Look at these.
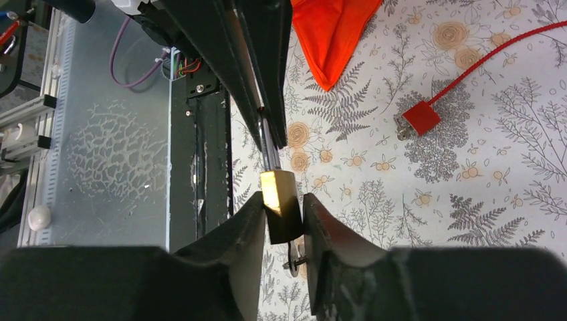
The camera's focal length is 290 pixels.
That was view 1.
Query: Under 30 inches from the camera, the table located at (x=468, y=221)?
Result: Yep.
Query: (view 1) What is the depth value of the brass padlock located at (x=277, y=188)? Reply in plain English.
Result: 4.8 inches, roughly.
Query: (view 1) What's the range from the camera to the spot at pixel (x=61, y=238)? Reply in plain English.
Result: It's about 23.7 inches away.
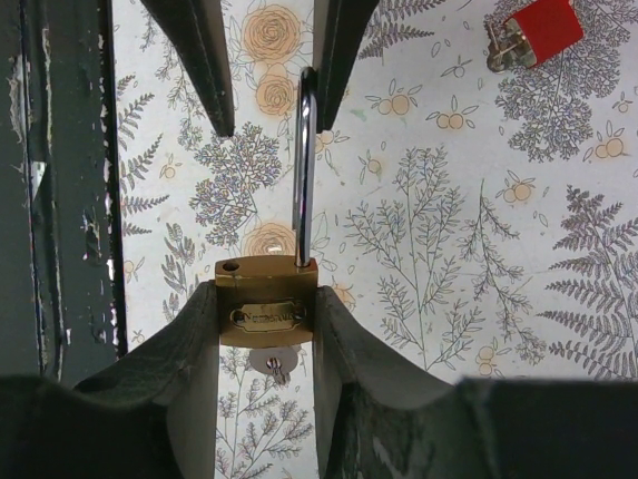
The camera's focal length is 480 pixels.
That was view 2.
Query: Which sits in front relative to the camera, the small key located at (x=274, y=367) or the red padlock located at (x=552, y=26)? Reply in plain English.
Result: The small key, I think.
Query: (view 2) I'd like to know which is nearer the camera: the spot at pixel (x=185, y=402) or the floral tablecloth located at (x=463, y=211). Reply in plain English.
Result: The spot at pixel (x=185, y=402) is nearer the lens.
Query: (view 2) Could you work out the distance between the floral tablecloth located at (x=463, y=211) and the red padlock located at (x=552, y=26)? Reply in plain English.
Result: About 4.7 inches, straight-line.
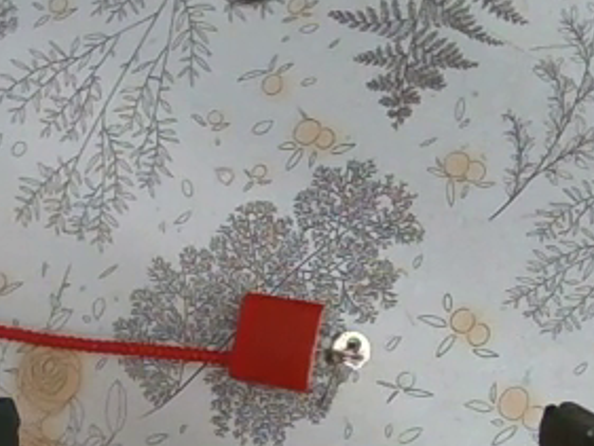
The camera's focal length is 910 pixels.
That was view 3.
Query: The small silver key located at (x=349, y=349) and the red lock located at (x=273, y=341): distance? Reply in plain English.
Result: About 1.3 inches apart.
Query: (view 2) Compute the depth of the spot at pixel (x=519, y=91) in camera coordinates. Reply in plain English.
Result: It's about 12.4 inches away.
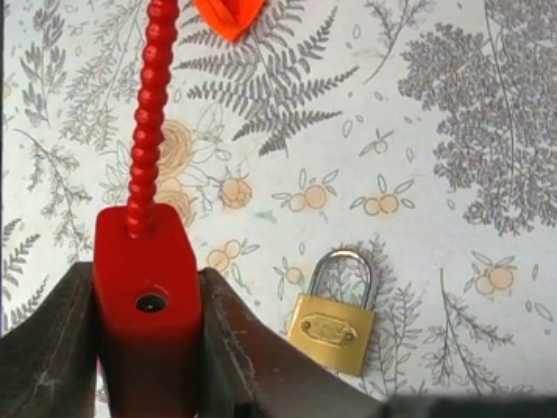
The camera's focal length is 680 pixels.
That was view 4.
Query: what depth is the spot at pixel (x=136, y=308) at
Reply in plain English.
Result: Approximately 4.6 inches.
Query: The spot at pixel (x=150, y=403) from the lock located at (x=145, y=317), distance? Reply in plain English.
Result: My estimate is 0.8 inches.
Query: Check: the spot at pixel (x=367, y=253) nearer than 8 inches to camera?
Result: Nope.
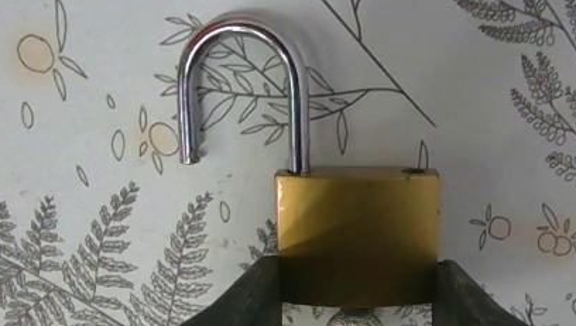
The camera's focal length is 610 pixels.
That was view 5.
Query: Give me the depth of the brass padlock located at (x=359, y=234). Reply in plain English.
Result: Close to 5.4 inches.
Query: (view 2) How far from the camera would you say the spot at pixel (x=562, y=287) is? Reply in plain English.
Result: I'd say 12.5 inches.
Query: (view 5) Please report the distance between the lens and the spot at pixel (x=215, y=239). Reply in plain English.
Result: It's 6.0 inches away.
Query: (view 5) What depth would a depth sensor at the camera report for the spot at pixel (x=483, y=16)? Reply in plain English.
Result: 5.3 inches.
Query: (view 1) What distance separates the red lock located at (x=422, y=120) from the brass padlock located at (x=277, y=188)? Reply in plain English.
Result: 11.2 inches
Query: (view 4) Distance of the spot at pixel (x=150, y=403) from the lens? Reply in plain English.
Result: It's roughly 4.9 inches from the lens.
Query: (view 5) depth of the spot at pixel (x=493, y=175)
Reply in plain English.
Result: It's roughly 5.6 inches from the lens.
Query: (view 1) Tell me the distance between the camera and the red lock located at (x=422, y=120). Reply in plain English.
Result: About 13.6 inches from the camera.
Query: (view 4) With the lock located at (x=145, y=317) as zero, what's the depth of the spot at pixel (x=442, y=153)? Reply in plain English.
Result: About 9.4 inches further away.
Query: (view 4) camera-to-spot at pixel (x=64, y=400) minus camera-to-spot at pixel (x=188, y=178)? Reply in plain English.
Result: Around -11.8 inches, I think.
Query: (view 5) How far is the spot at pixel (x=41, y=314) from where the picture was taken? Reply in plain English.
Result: Roughly 6.4 inches.
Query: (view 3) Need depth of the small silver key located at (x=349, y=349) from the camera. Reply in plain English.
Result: Estimated at 13.8 inches.
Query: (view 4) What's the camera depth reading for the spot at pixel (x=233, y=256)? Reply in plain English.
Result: 14.2 inches.
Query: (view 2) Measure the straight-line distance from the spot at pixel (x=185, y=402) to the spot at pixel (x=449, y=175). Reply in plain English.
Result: Just about 10.9 inches.
